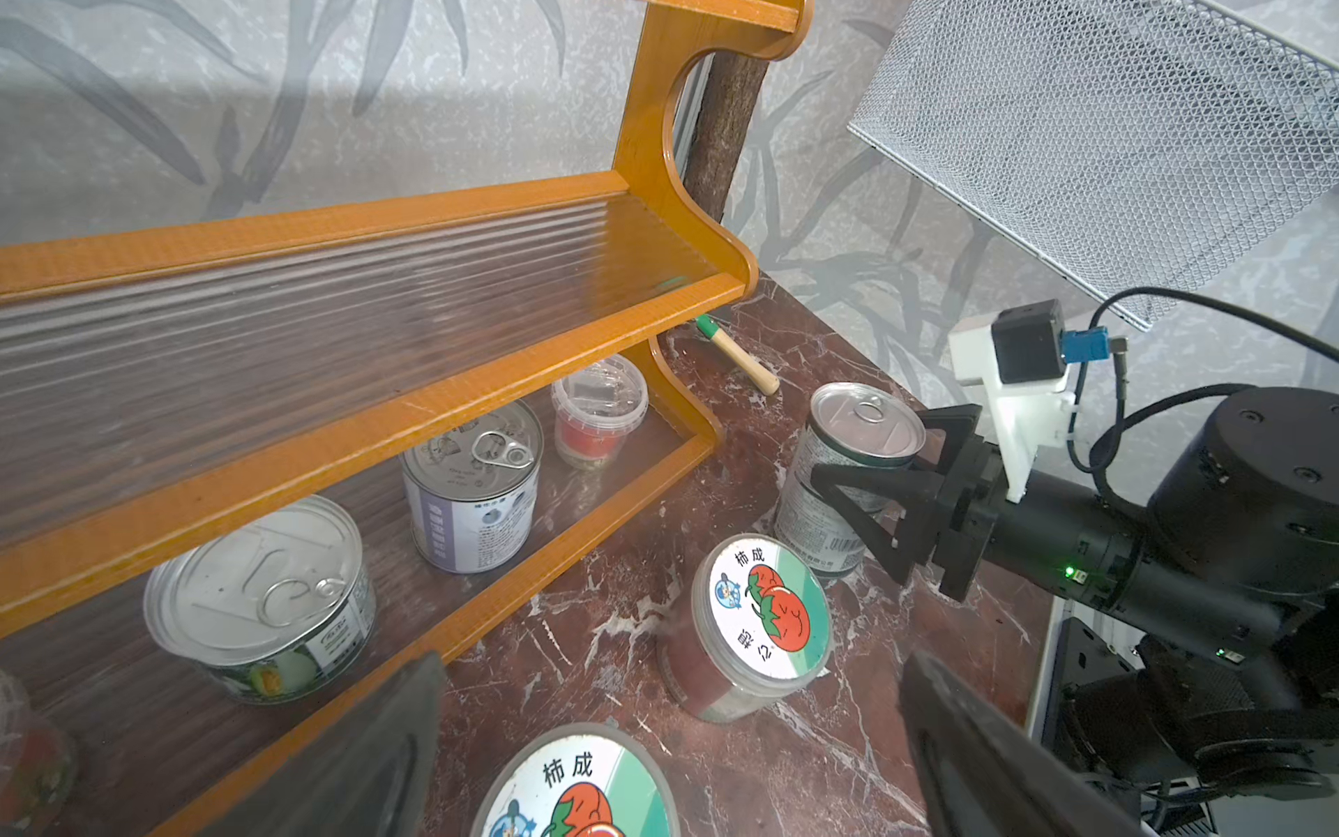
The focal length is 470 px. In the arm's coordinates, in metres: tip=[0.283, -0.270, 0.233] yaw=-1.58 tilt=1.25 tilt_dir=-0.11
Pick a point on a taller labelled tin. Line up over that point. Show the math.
Taller labelled tin: pixel (471, 472)
Going straight down, the gripper lands at: (563, 789)
Gap right in the picture: about -0.070 m
Gap up in the picture: about 0.123 m
Picture right, in the arm's axes = (cos(yaw), sin(yaw)) = (cos(-1.58), sin(-1.58)) = (-0.009, -1.000)
Picture up, in the arm's axes = (-sin(yaw), cos(yaw)) = (1.000, -0.009)
Move = gap right * picture right + gap up * picture up = -0.070 * (-0.009, -1.000) + 0.123 * (1.000, -0.009) = (0.124, 0.069) m
Goal = tip + move = (0.283, -0.270) + (0.124, 0.069) = (0.407, -0.201) m
Distance to move = sqrt(0.124^2 + 0.069^2) = 0.142 m
Lined up before moving (within 0.02 m)? 0.142 >= 0.02, so no
